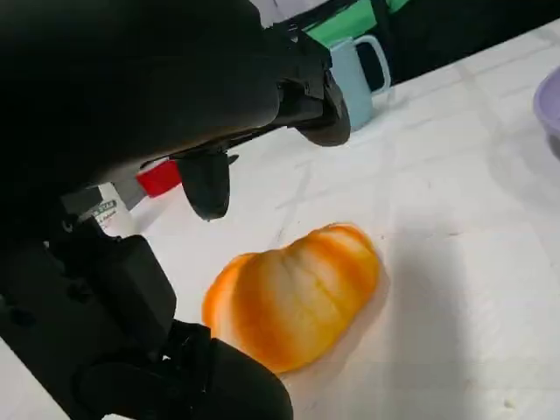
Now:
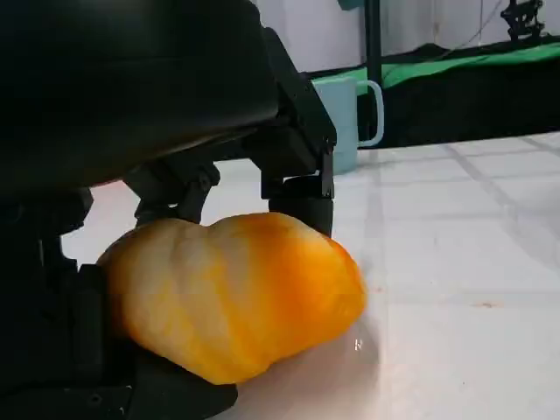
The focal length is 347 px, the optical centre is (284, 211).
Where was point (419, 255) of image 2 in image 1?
[417, 200]
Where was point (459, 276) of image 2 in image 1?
[442, 214]
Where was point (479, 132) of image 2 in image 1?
[504, 24]
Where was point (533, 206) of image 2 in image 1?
[518, 127]
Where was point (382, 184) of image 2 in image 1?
[397, 130]
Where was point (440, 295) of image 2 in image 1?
[426, 232]
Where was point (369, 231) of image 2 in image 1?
[383, 185]
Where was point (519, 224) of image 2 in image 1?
[500, 151]
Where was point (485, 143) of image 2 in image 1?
[499, 47]
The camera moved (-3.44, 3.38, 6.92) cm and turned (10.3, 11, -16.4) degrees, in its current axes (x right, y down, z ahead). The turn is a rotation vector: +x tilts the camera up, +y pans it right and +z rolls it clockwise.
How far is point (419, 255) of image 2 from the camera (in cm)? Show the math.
Same point in image 1: (417, 200)
Lens distortion: small
Corrected for the turn = (417, 200) rotated by (-10.3, -11, 16.4) degrees = (337, 289)
Shift in x = 337 - 419 = -82 px
Pixels from centre = 337 - 284 = 53 px
Depth = (focal length * move right - pixels from centre * move ahead) / shift = (347 * (-3.44) - 53 * 6.92) / (-82) = (-1193.68 - 366.76) / (-82) = -1560.44 / (-82) = 19.0 cm
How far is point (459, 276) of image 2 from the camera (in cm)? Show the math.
Same point in image 1: (442, 214)
Lens distortion: small
Corrected for the turn = (442, 214) rotated by (-10.3, -11, 16.4) degrees = (355, 308)
Shift in x = 355 - 459 = -104 px
Pixels from centre = 355 - 284 = 71 px
Depth = (focal length * move right - pixels from centre * move ahead) / shift = (347 * (-3.44) - 71 * 6.92) / (-104) = (-1193.68 - 491.32) / (-104) = -1685 / (-104) = 16.2 cm
